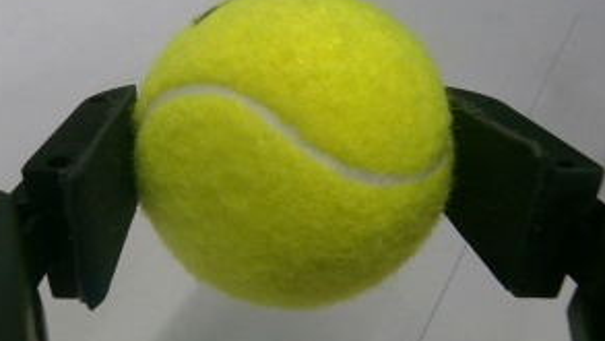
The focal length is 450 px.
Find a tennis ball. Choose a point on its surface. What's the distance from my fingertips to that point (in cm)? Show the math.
Where the fingertips would meet: at (277, 137), depth ≈ 10.8 cm
Tennis ball: at (292, 162), depth ≈ 7.9 cm
Ahead = object depth − fingertip depth = 7.9 − 10.8 = -2.9 cm
Right of the fingertips ≈ 0.1 cm
Down from the fingertips ≈ 0.6 cm
Straight-line distance = √(ahead² + right² + down²) = √((-2.9)² + 0.1² + 0.6²) = 3.0 cm
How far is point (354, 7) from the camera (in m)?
0.09
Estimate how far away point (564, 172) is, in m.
0.07
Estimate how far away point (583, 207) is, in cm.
7.8
